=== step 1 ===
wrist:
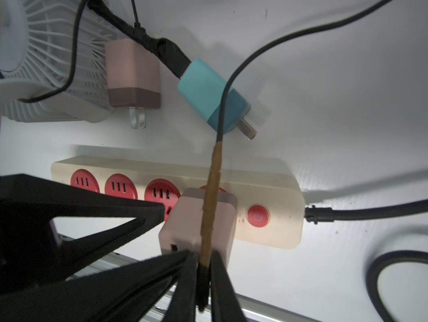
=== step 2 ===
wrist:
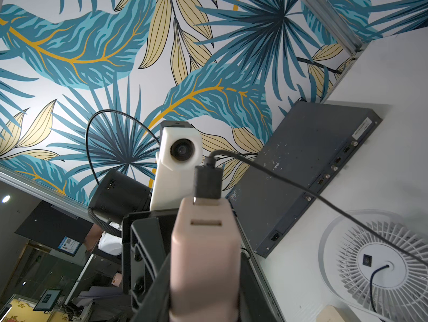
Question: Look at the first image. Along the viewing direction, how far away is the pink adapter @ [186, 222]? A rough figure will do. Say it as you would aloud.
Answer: One hundred four millimetres

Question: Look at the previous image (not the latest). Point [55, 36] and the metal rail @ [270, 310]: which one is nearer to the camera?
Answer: Point [55, 36]

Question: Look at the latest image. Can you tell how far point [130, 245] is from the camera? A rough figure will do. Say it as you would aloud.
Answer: One hundred sixty-two millimetres

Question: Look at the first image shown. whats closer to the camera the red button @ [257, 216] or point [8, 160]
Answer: The red button @ [257, 216]

